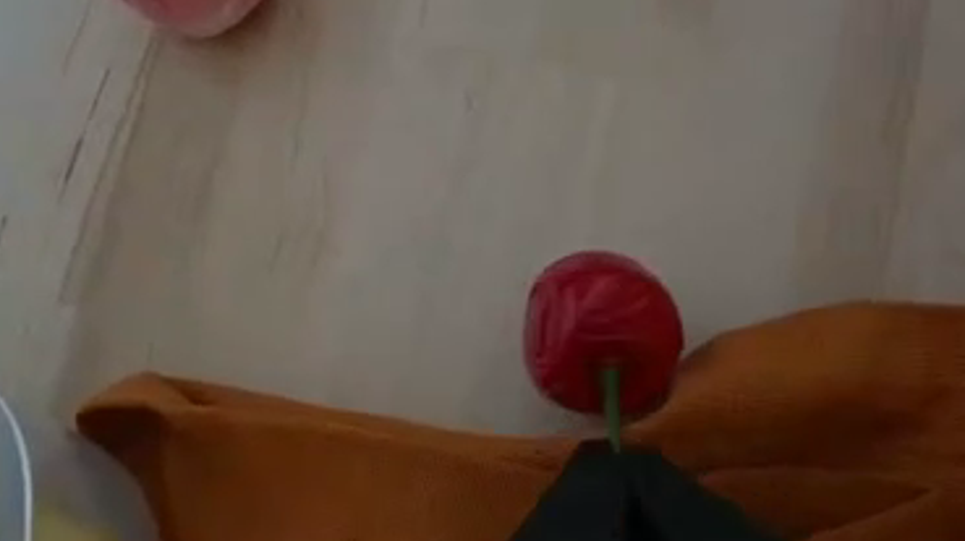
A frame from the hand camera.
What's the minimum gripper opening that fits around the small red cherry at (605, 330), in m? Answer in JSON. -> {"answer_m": 0.025}
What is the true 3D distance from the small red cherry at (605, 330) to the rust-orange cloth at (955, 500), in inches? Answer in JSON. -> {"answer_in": 2.2}
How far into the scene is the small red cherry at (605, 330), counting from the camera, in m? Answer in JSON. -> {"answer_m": 0.122}
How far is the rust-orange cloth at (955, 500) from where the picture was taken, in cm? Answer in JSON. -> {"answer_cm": 12.0}
